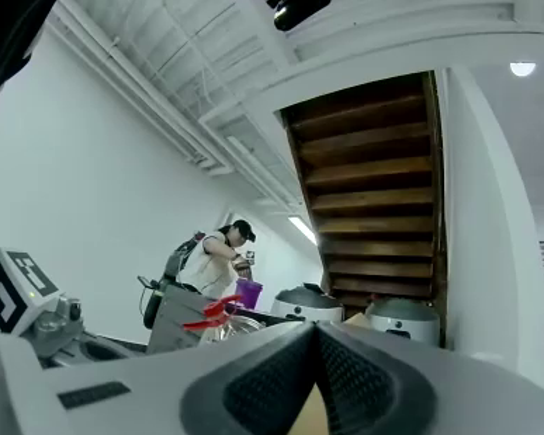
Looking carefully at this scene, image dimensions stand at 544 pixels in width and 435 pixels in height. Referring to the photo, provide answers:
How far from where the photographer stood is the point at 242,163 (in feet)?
8.289

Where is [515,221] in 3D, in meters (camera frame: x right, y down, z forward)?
(0.746, 0.007, 0.396)

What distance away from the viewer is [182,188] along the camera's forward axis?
2.609 metres

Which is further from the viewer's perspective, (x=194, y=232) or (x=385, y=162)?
(x=194, y=232)

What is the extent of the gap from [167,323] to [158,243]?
1591 millimetres

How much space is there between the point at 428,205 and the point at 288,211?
80.05 inches

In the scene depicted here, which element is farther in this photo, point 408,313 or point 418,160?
point 418,160

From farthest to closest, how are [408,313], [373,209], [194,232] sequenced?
1. [194,232]
2. [373,209]
3. [408,313]

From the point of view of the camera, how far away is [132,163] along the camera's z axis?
7.208 feet

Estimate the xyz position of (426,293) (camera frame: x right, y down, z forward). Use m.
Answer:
(1.604, 0.831, 1.787)

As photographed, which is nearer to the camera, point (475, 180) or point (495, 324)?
point (495, 324)

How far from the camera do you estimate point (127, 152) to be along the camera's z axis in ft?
7.058

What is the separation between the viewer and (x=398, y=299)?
3.917 ft

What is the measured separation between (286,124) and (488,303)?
6.382ft

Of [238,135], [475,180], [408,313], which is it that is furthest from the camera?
[238,135]

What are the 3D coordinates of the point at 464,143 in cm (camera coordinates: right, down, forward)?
(109.0, -44.9, 88.0)

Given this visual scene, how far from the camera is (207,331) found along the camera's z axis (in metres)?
0.623

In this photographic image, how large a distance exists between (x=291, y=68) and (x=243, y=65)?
0.579 meters

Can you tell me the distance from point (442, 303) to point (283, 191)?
2356 millimetres

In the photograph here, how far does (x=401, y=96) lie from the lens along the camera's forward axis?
4.096 feet

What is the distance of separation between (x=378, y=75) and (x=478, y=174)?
918 millimetres

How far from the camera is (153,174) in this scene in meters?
2.367

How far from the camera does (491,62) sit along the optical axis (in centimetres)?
66.8
